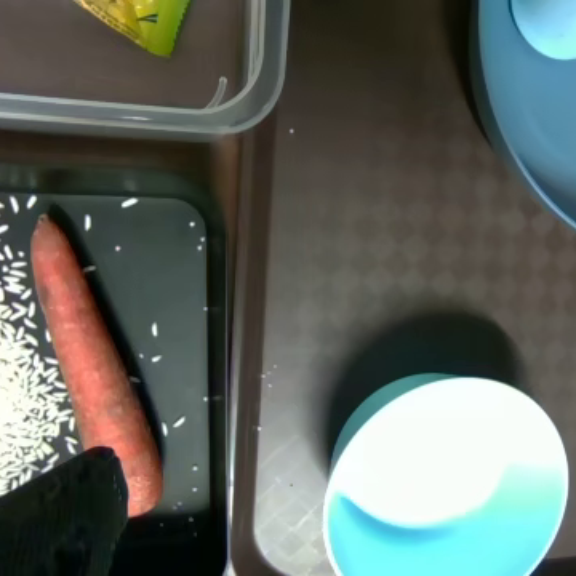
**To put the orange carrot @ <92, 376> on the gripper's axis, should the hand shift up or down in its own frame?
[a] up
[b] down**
b

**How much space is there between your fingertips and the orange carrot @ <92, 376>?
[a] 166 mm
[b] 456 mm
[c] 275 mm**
a

